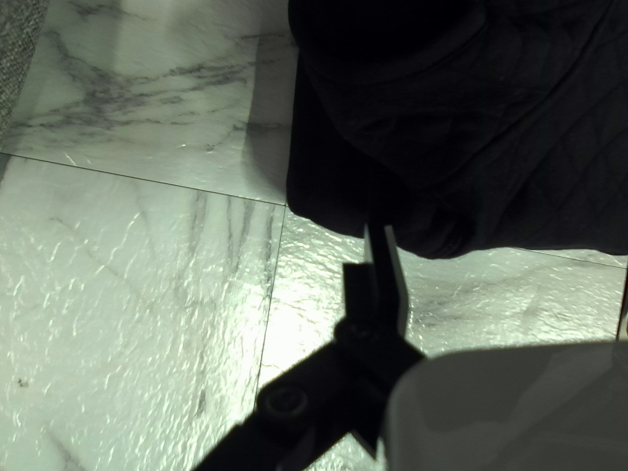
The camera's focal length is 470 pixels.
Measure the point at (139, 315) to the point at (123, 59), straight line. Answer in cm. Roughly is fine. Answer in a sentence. The distance separating the point at (139, 315) and the point at (123, 59) is roughly 12 centimeters.
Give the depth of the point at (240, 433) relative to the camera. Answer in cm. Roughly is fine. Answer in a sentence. The point at (240, 433) sits 9 centimeters from the camera.
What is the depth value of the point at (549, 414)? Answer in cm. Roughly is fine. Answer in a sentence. The point at (549, 414) is at a depth of 6 centimeters.
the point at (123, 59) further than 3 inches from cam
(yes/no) yes
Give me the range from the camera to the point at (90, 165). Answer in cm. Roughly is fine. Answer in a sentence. The distance from the camera to the point at (90, 165) is 22 centimeters.
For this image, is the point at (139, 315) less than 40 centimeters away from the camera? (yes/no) yes
